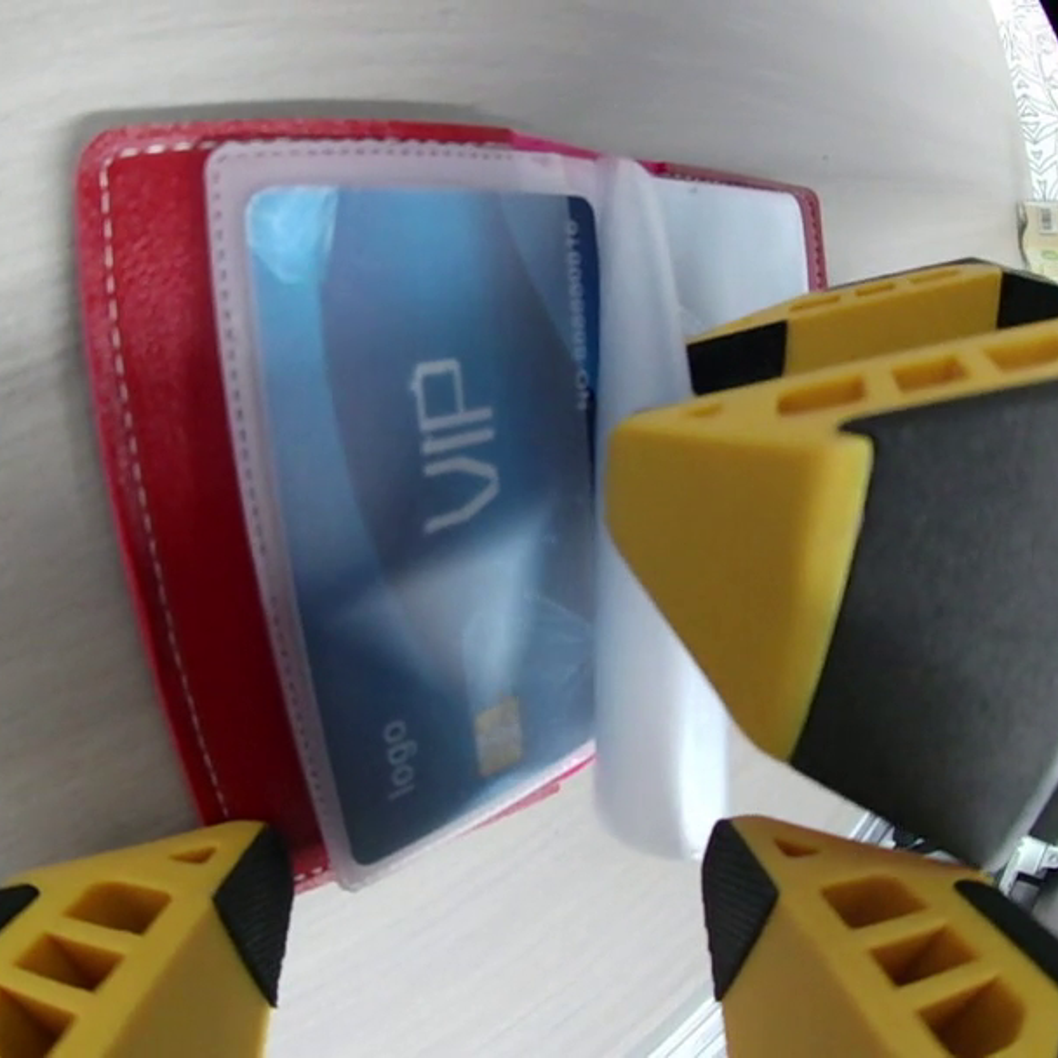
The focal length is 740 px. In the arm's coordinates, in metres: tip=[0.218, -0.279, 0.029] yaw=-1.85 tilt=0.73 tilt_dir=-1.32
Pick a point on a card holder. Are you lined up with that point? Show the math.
Card holder: pixel (143, 489)
Where the gripper would land if it went straight down: (431, 841)
Gap right in the picture ≈ -0.035 m
Gap up in the picture ≈ 0.053 m
Picture right, in the arm's axes = (cos(yaw), sin(yaw)) = (cos(-1.85), sin(-1.85)) = (-0.276, -0.961)
Picture up, in the arm's axes = (-sin(yaw), cos(yaw)) = (0.961, -0.276)
Move = gap right * picture right + gap up * picture up = -0.035 * (-0.276, -0.961) + 0.053 * (0.961, -0.276) = (0.061, 0.019) m
New position = tip + move = (0.218, -0.279) + (0.061, 0.019) = (0.279, -0.260) m
Length of the move = sqrt(0.061^2 + 0.019^2) = 0.064 m
Lined up (within 0.02 m)? 0.064 >= 0.02, so no
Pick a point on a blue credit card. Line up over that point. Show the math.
Blue credit card: pixel (430, 507)
Where the gripper would land if it went straight down: (431, 841)
Gap right in the picture ≈ -0.001 m
Gap up in the picture ≈ 0.050 m
Picture right, in the arm's axes = (cos(yaw), sin(yaw)) = (cos(-1.85), sin(-1.85)) = (-0.276, -0.961)
Picture up, in the arm's axes = (-sin(yaw), cos(yaw)) = (0.961, -0.276)
Move = gap right * picture right + gap up * picture up = -0.001 * (-0.276, -0.961) + 0.050 * (0.961, -0.276) = (0.048, -0.013) m
New position = tip + move = (0.218, -0.279) + (0.048, -0.013) = (0.266, -0.292) m
Length of the move = sqrt(0.048^2 + (-0.013)^2) = 0.050 m
Already lined up (within 0.02 m)? 0.050 >= 0.02, so no
